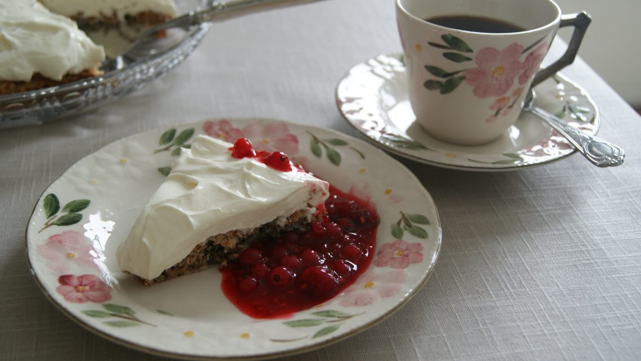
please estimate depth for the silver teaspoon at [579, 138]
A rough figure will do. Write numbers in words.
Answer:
Forty-eight centimetres
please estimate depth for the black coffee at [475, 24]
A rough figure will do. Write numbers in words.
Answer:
Fifty centimetres
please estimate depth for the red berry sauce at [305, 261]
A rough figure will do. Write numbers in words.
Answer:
Forty-two centimetres
